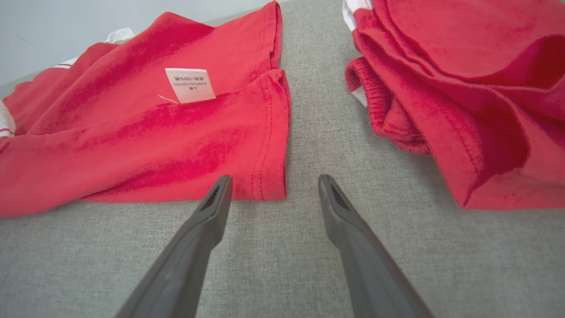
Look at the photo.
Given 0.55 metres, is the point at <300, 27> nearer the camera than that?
Yes.
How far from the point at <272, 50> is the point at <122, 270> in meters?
0.197 metres.
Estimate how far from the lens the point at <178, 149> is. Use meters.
0.147 metres.
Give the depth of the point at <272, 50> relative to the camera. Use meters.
0.193 metres.
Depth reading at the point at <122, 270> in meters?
0.130 metres.
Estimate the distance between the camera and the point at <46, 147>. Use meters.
0.173 metres.
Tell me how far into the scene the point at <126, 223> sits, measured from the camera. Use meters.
0.143 metres.
